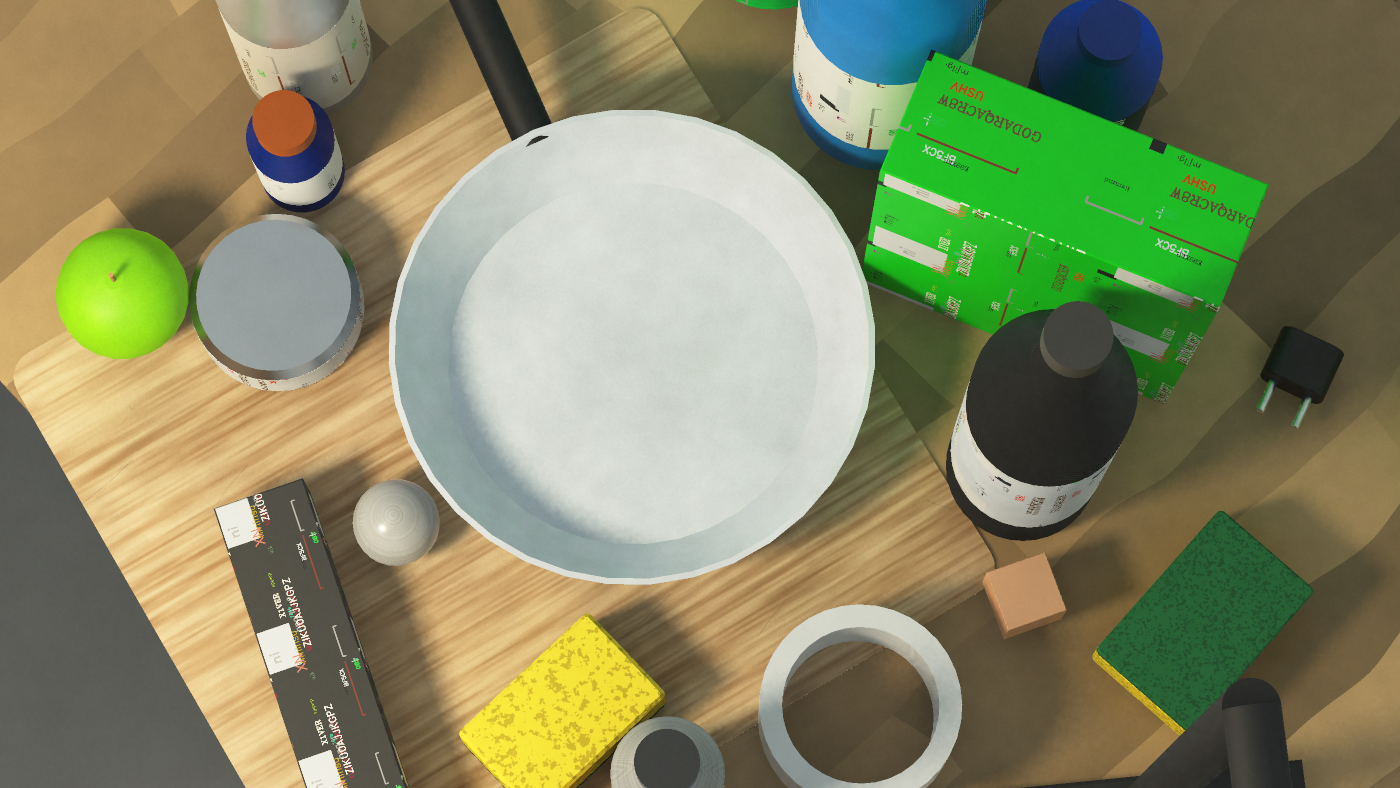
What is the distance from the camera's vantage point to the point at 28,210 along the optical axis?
79.25 inches

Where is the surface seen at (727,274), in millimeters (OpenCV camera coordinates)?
(14, -60, 2001)

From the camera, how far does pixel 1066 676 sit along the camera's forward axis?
1965mm

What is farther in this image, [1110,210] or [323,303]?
[323,303]

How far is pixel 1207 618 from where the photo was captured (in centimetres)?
194.1

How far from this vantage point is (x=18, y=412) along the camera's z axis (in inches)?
110.69

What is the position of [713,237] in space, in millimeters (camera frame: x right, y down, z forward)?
(7, -79, 2005)

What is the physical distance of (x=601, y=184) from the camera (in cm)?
201.0

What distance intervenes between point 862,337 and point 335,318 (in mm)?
261

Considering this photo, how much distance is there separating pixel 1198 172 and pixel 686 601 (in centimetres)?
35.6

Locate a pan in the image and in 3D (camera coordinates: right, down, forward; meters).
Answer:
(627, 337), at (-0.036, -0.028, 1.994)

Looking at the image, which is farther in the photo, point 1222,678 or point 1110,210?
point 1222,678

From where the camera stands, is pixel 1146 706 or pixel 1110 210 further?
pixel 1146 706

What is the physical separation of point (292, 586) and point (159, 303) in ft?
0.508

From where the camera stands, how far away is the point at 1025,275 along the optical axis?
1.864m

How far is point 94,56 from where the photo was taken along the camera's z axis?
2029 mm

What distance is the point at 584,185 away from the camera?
2.008 metres

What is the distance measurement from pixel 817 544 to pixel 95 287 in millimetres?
379
